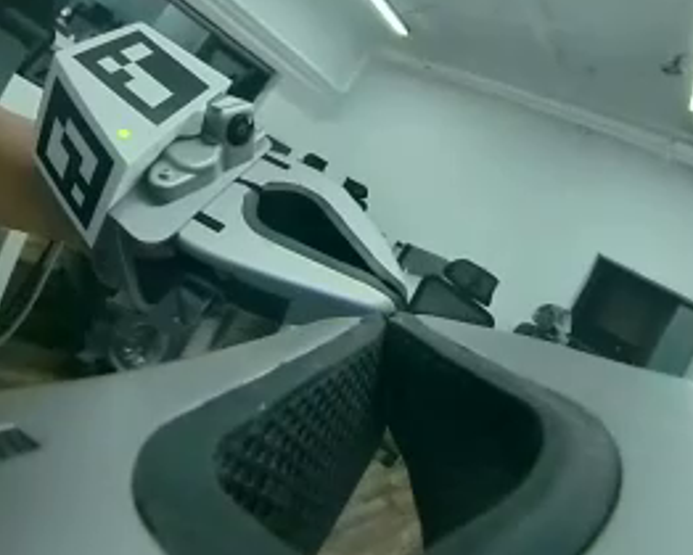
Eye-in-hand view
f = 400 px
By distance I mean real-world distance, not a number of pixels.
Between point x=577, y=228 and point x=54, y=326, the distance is four hundred two centimetres.
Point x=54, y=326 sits one hundred sixty-two centimetres from the camera.
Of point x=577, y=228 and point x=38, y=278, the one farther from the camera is point x=577, y=228.
